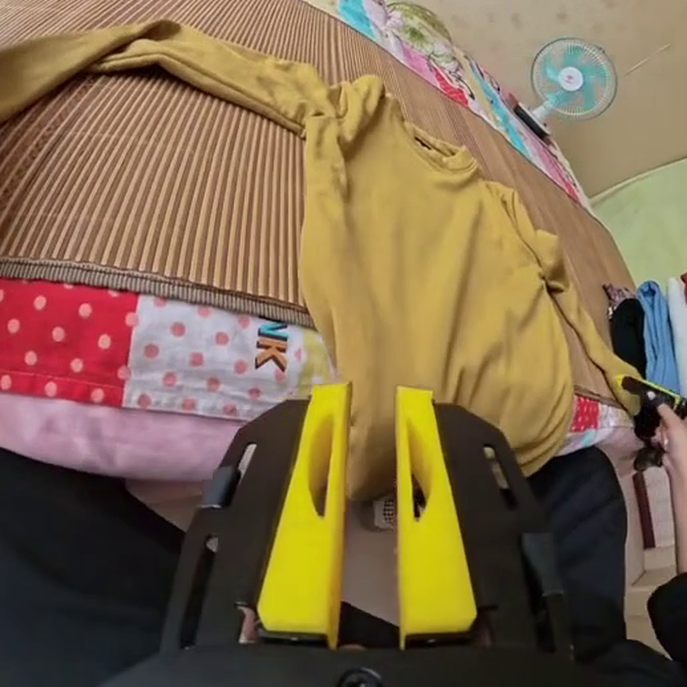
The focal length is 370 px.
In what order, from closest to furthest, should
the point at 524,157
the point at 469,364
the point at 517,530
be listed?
the point at 517,530 → the point at 469,364 → the point at 524,157

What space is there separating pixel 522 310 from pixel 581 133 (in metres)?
1.78

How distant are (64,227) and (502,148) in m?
0.93

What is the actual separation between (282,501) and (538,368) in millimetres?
384

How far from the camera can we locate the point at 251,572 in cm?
6.4

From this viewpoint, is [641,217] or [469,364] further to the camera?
[641,217]

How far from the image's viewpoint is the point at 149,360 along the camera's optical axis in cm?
19.8

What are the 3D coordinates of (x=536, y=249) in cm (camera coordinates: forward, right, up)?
(51.0, 28.5, 14.9)

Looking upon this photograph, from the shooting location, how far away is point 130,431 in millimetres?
195

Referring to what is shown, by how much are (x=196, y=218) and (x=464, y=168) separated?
431mm

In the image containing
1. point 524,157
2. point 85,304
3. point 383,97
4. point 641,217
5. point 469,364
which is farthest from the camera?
point 641,217

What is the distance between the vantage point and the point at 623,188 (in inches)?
67.92

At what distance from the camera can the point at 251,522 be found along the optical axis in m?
0.07

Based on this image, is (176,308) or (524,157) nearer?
(176,308)

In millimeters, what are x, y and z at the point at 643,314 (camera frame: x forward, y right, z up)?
(623, 619, 81)

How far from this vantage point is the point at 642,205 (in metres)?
1.63

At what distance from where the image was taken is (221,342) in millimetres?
218

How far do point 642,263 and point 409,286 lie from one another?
6.657ft

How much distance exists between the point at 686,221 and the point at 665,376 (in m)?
1.67

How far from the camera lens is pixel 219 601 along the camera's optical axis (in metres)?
0.06

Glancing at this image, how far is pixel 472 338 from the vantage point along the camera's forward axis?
342mm

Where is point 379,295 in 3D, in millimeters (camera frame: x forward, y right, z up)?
(296, 28, 38)

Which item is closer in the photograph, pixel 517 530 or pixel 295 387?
pixel 517 530
